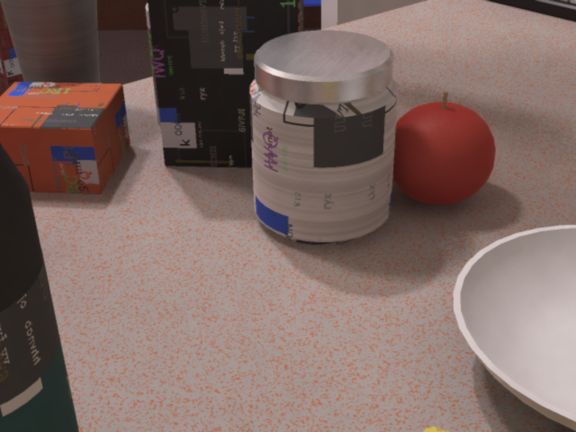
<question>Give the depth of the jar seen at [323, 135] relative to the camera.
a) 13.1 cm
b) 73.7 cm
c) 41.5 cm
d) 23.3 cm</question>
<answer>c</answer>
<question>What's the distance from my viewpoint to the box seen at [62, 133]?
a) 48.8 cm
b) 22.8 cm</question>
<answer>a</answer>
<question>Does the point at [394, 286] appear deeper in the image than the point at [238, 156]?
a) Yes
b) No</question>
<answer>b</answer>
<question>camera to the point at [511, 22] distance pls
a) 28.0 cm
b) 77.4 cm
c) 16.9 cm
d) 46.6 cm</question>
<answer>b</answer>
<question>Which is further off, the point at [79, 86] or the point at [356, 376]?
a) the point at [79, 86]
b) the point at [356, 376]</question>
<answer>a</answer>
